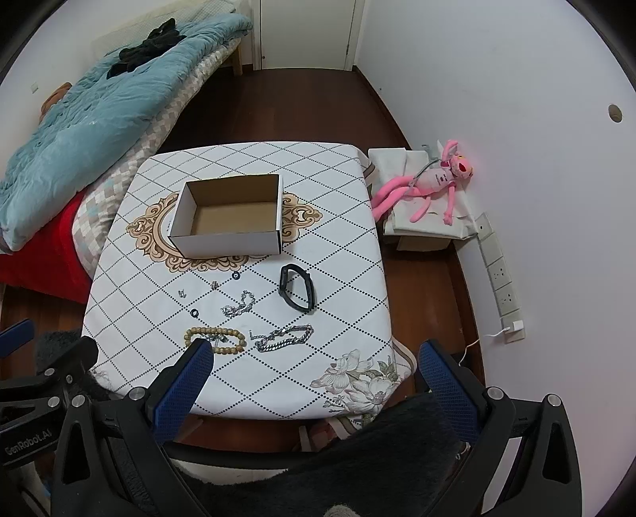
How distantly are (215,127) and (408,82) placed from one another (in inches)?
45.25

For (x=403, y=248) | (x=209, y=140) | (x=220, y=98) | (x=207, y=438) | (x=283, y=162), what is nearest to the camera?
(x=283, y=162)

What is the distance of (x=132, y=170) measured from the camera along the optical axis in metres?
0.488

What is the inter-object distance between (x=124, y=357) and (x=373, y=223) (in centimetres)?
51.4

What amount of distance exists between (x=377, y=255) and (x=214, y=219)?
0.303 m

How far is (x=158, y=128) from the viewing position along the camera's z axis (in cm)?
57.2

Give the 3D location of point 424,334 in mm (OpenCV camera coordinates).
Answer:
(394, 232, 809)

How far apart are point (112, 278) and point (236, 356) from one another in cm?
30.0

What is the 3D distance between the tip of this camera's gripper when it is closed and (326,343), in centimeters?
23.2

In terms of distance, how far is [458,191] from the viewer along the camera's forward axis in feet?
2.490

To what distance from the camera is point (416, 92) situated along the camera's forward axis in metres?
0.926

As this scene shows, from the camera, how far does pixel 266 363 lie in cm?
33.0

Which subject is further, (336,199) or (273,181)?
(336,199)

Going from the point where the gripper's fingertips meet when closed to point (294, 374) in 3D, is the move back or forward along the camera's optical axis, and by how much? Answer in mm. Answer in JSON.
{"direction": "forward", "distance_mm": 199}

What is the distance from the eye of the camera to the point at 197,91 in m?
0.791

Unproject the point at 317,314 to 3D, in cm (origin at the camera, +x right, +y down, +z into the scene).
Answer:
(0.1, 6.6, 36.7)

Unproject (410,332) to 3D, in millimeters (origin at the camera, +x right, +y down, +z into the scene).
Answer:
(336, 221, 809)

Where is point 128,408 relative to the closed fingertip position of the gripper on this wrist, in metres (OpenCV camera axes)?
(-0.063, 0.009, -0.076)

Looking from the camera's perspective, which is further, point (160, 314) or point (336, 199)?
point (336, 199)

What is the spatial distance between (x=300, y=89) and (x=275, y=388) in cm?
193.1

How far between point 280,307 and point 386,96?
1.607 meters

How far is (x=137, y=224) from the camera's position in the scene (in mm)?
409

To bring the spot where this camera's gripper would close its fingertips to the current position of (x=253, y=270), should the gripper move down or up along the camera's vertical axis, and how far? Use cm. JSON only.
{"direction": "up", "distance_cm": 3.7}

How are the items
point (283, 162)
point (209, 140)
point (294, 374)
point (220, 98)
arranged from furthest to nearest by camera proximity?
point (220, 98) → point (209, 140) → point (283, 162) → point (294, 374)

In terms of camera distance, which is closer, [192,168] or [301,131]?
[192,168]

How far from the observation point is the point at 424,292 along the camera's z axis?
2.871 feet

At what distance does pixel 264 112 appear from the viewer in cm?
130.3
